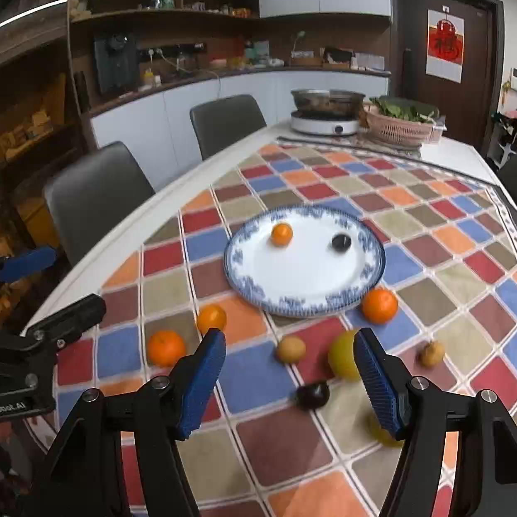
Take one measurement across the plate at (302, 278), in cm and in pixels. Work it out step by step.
Actual size ≈ 21.4 cm
Opposite edges: (223, 260), (384, 260)
Apparent size = 384 − 223 = 161 px
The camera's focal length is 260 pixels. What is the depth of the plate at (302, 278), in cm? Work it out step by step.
Distance = focal length × actual size / apparent size = 260 × 21.4 / 161 = 34.6 cm
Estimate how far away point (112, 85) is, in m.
0.84
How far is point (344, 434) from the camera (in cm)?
18.7
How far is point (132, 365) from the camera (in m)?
0.23
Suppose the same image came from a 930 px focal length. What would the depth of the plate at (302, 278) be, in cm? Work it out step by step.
Distance = focal length × actual size / apparent size = 930 × 21.4 / 161 = 123.6 cm
